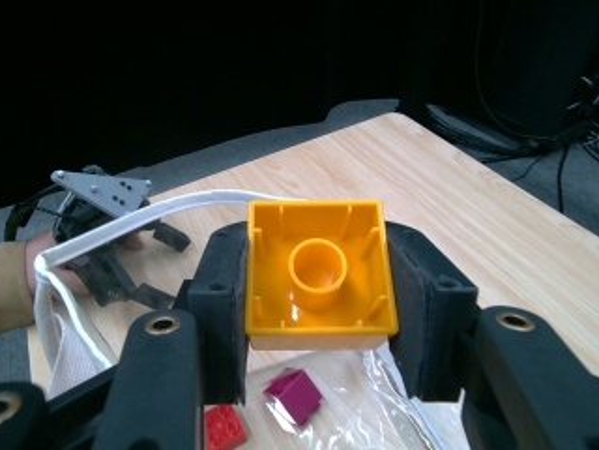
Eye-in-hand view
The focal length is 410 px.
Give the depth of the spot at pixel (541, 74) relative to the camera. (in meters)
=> The spot at pixel (541, 74) sits about 1.415m away.
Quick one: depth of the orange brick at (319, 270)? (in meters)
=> The depth is 0.104m.
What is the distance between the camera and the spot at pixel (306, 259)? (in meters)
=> I'd say 0.099m.
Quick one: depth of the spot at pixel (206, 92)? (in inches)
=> Approximately 53.0in.
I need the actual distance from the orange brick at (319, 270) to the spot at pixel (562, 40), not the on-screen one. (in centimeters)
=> 159.1cm or so.
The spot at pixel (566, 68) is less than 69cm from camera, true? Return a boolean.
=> False
